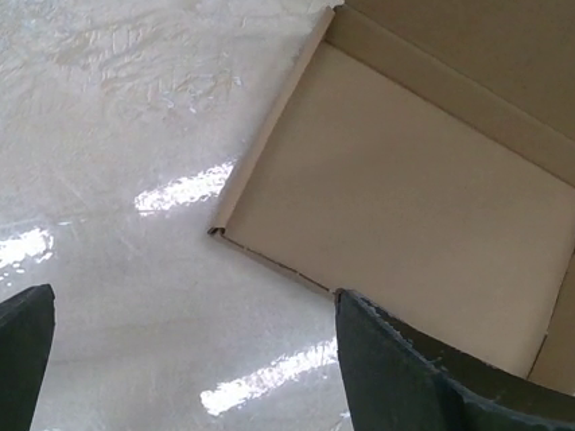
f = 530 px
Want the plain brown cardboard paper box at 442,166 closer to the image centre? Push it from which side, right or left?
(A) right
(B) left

(A)

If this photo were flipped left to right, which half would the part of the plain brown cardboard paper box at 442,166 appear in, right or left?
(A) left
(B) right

(A)

